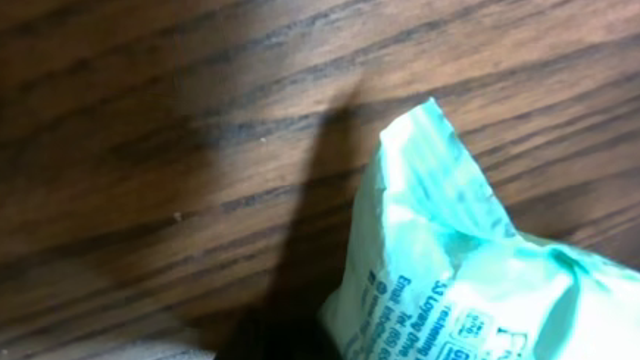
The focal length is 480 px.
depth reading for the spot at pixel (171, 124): 73 millimeters
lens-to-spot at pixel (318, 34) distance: 75 millimeters
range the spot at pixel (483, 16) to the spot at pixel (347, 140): 31 millimeters
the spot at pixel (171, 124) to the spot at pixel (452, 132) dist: 50 millimeters
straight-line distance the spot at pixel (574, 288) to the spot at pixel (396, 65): 50 millimeters
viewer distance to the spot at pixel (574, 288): 88 millimeters
